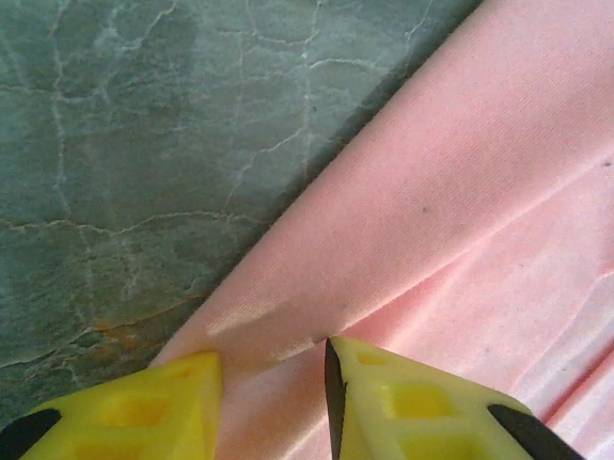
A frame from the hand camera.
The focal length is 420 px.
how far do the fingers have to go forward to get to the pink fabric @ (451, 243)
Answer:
18 millimeters forward.
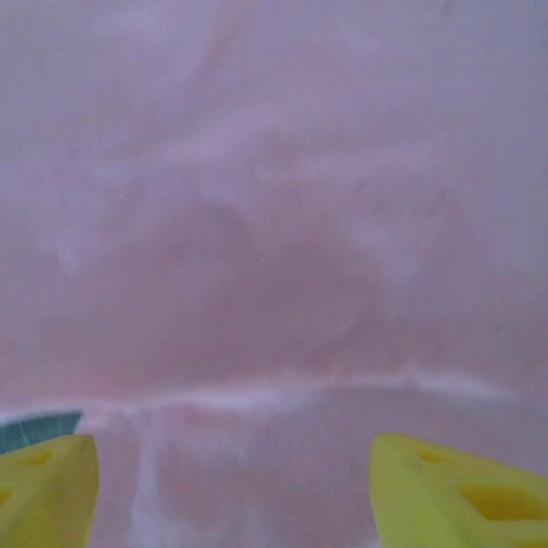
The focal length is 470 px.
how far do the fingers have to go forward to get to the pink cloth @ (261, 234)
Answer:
76 millimeters forward.
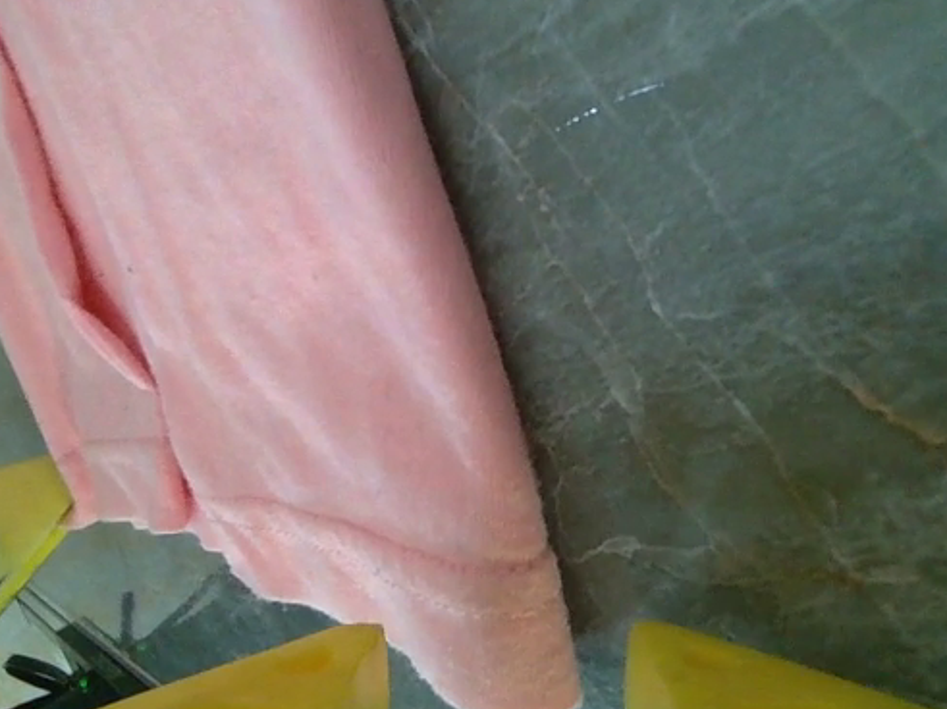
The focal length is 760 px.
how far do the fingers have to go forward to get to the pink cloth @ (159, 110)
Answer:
61 millimeters forward.
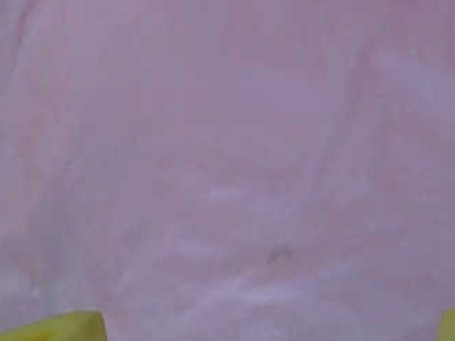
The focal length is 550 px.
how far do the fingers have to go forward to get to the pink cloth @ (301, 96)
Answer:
209 millimeters forward.
